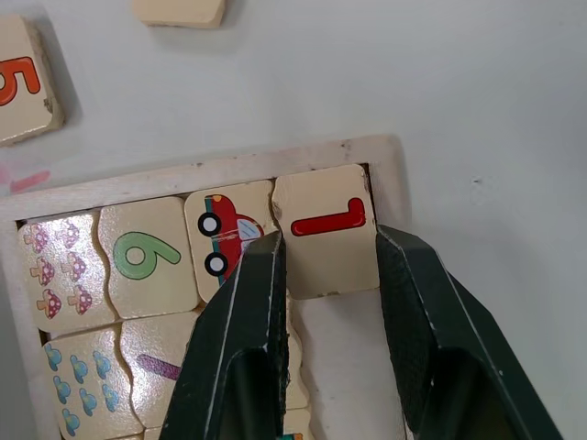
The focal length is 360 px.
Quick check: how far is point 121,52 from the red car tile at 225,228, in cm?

6.2 centimetres

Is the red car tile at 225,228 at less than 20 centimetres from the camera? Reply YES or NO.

YES

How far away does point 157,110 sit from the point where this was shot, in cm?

10.7 centimetres

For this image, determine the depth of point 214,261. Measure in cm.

10.6 centimetres

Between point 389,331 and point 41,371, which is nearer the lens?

point 389,331

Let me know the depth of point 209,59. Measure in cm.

10.6 centimetres

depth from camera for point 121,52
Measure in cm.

10.7 centimetres

